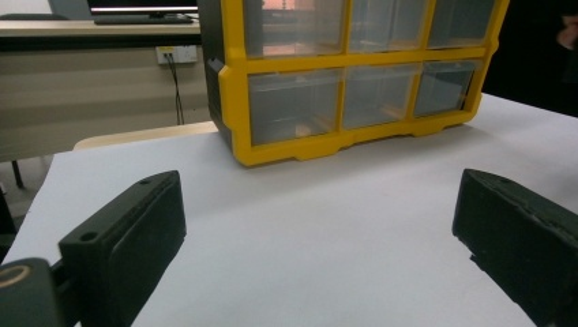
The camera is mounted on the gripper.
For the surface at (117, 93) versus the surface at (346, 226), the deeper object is the surface at (117, 93).
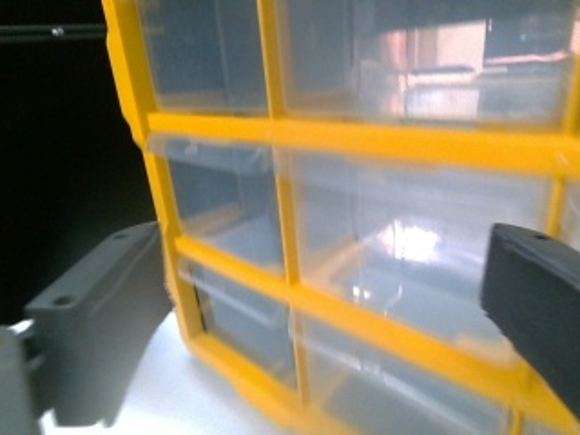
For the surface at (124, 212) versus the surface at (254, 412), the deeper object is the surface at (124, 212).
